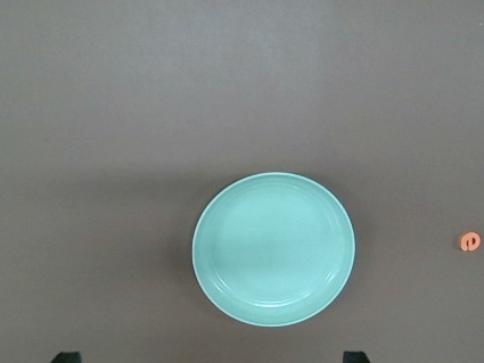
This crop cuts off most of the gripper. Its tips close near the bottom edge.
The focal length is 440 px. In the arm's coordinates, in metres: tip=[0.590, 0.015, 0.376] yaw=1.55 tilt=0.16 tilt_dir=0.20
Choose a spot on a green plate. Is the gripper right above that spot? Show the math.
Green plate: at (275, 236)
Spot straight below the gripper: (221, 170)
Gap right in the picture ≈ 0.065 m
Gap up in the picture ≈ -0.084 m
Picture right, in the arm's axes = (cos(yaw), sin(yaw)) = (cos(1.55), sin(1.55)) = (0.021, 1.000)
Picture up, in the arm's axes = (-sin(yaw), cos(yaw)) = (-1.000, 0.021)
Move = gap right * picture right + gap up * picture up = 0.065 * (0.021, 1.000) + (-0.084) * (-1.000, 0.021) = (0.085, 0.063) m
Target = tip + move = (0.590, 0.015) + (0.085, 0.063) = (0.675, 0.078) m
Distance to move = sqrt(0.085^2 + 0.063^2) = 0.106 m
Lined up (within 0.02 m)? 0.106 >= 0.02, so no
